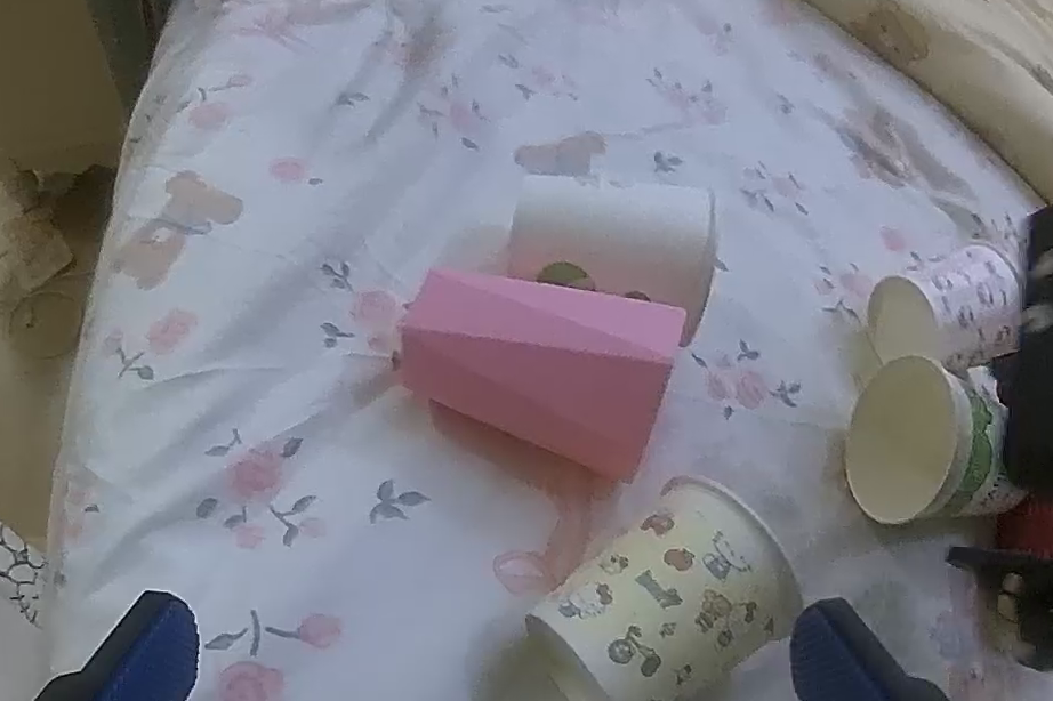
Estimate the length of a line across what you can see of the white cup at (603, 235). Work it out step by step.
Real size ≈ 8.3 cm
Edge pixels: (514, 209), (714, 269)
Size in the image = √((714 - 514)² + (269 - 209)²) = 209 px
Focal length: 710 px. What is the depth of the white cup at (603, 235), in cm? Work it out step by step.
Depth = focal length · real size / size in the image = 710 · 8.3 / 209 = 28.2 cm
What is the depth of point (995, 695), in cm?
24.0
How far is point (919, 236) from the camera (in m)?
0.384
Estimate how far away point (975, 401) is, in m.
0.246
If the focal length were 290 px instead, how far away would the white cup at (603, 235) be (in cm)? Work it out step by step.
Depth = focal length · real size / size in the image = 290 · 8.3 / 209 = 11.5 cm
